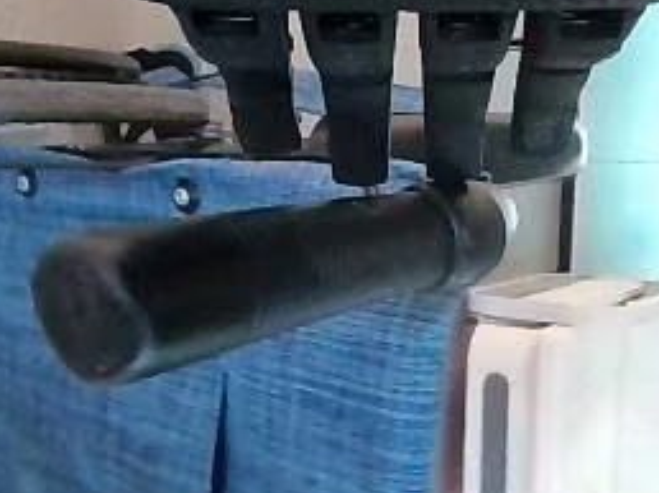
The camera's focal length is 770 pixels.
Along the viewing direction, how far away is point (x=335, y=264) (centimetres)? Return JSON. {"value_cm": 14.7}
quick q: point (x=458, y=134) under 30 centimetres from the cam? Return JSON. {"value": true}
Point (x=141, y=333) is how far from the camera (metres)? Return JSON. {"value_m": 0.120}
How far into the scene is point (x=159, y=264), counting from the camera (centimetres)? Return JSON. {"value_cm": 12.5}
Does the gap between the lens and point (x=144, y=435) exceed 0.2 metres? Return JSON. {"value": true}
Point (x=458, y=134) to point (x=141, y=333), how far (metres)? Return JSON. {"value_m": 0.069}
